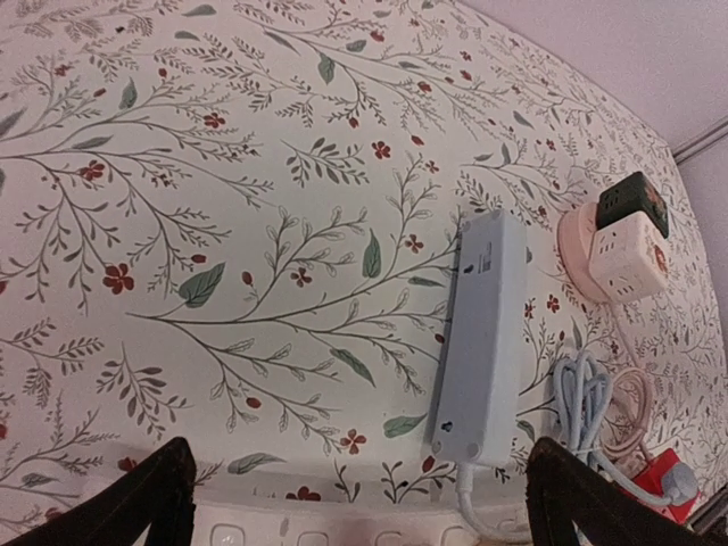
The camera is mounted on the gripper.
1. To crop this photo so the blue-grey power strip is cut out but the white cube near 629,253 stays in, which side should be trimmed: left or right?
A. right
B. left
B
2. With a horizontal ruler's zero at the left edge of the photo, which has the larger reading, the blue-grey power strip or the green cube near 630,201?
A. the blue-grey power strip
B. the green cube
B
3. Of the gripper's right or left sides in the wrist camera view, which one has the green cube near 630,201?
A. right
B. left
A
